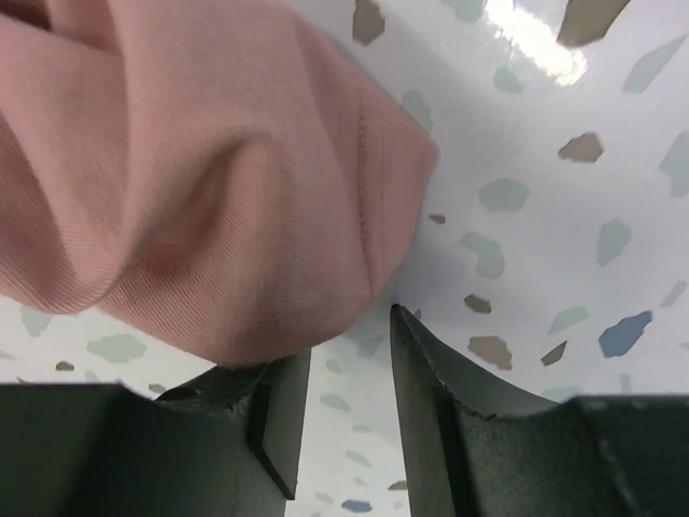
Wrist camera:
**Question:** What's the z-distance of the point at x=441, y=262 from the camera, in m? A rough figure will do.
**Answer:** 0.14m

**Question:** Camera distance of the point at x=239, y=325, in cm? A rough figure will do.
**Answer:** 9cm

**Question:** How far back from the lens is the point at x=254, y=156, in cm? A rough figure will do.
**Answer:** 8cm

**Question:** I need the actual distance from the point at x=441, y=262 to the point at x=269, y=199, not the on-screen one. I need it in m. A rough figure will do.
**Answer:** 0.07m

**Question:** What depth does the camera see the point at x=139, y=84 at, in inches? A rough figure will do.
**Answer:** 3in

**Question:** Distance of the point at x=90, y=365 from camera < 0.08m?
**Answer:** no

